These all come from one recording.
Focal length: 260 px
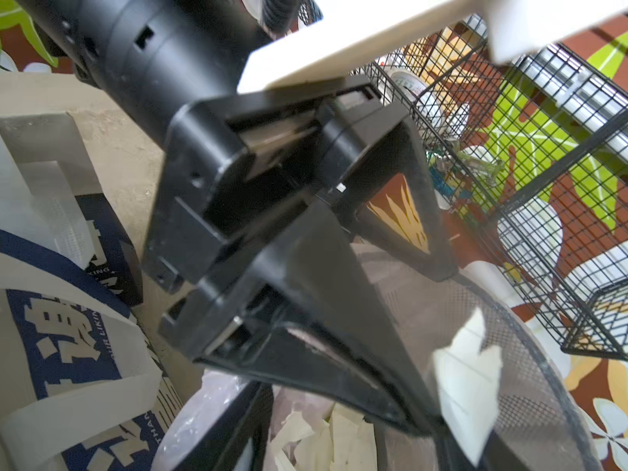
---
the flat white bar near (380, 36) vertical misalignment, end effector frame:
9.9 centimetres up
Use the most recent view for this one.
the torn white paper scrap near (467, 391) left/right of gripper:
Right
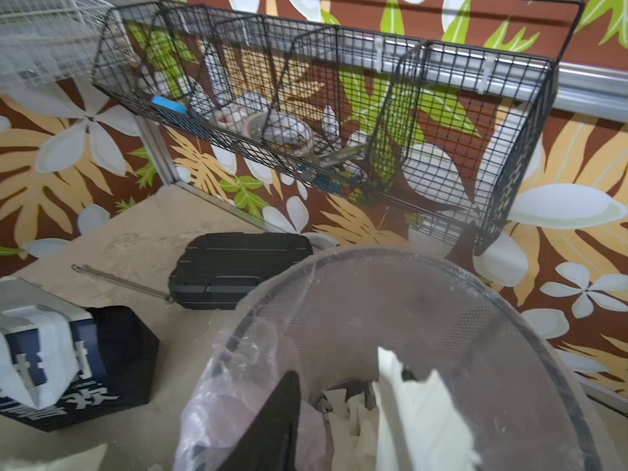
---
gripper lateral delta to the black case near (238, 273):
20.1 centimetres to the left
